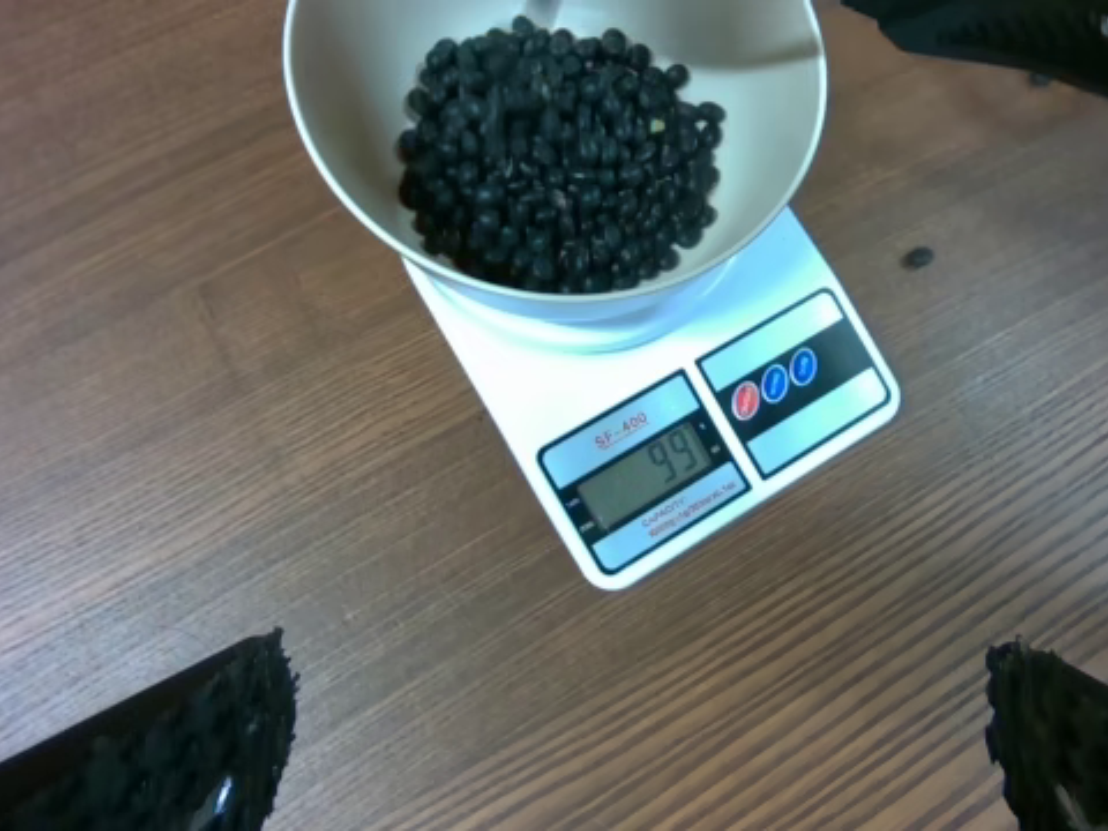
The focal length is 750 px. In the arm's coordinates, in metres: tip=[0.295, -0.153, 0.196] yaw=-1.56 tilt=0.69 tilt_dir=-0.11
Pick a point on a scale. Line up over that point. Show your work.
Scale: at (668, 412)
Spot straight below the gripper: (602, 622)
Gap right in the picture ≈ 0.023 m
Gap up in the picture ≈ 0.081 m
Picture right, in the arm's axes = (cos(yaw), sin(yaw)) = (cos(-1.56), sin(-1.56)) = (0.011, -1.000)
Picture up, in the arm's axes = (-sin(yaw), cos(yaw)) = (1.000, 0.011)
Move = gap right × picture right + gap up × picture up = 0.023 × (0.011, -1.000) + 0.081 × (1.000, 0.011) = (0.081, -0.022) m
Target = tip + move = (0.295, -0.153) + (0.081, -0.022) = (0.376, -0.175) m
Distance to move = √(0.081² + (-0.022)²) = 0.084 m
Lined up to begin with (within 0.02 m)? 0.084 ≥ 0.02, so no
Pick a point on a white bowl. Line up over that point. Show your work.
White bowl: at (744, 42)
Spot straight below the gripper: (602, 622)
Gap right in the picture ≈ 0.044 m
Gap up in the picture ≈ 0.211 m
Picture right, in the arm's axes = (cos(yaw), sin(yaw)) = (cos(-1.56), sin(-1.56)) = (0.011, -1.000)
Picture up, in the arm's axes = (-sin(yaw), cos(yaw)) = (1.000, 0.011)
Move = gap right × picture right + gap up × picture up = 0.044 × (0.011, -1.000) + 0.211 × (1.000, 0.011) = (0.211, -0.042) m
Target = tip + move = (0.295, -0.153) + (0.211, -0.042) = (0.506, -0.195) m
Distance to move = √(0.211² + (-0.042)²) = 0.215 m
Lined up to begin with (within 0.02 m)? 0.215 ≥ 0.02, so no
